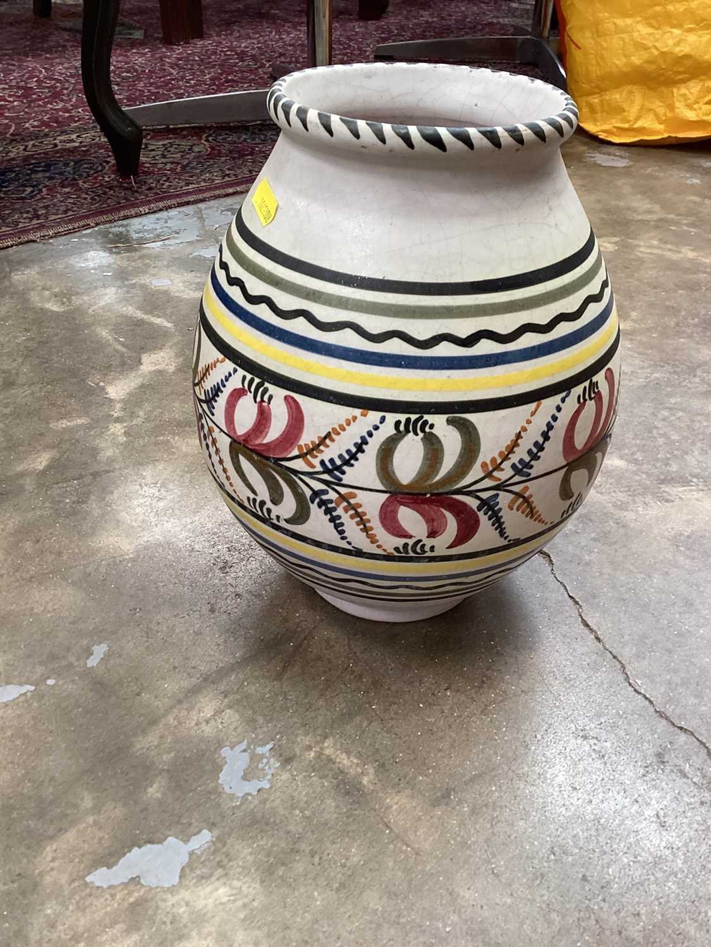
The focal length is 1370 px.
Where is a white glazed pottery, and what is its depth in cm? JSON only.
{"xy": [409, 336], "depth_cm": 81.7}
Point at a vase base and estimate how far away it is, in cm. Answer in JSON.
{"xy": [390, 608], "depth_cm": 101.2}
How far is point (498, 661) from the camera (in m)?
1.018
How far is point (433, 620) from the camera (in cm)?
105.6
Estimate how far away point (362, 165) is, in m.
0.815
